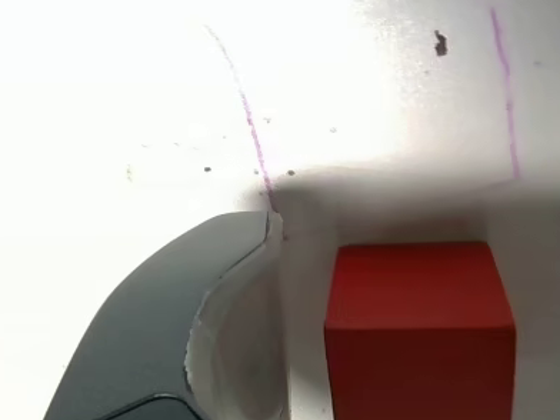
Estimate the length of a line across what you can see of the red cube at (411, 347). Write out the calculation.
Actual size ≈ 4.0 cm
Opposite edges: (326, 347), (515, 347)
Size in the image = 515 − 326 = 189 px
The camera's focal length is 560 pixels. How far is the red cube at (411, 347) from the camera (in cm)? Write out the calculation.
Distance = focal length × actual size ÷ size in the image = 560 × 4.0 ÷ 189 = 11.9 cm
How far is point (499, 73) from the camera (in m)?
0.128
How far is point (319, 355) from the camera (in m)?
0.177
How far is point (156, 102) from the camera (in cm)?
14.6
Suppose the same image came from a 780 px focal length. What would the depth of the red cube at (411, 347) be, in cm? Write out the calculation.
Distance = focal length × actual size ÷ size in the image = 780 × 4.0 ÷ 189 = 16.5 cm
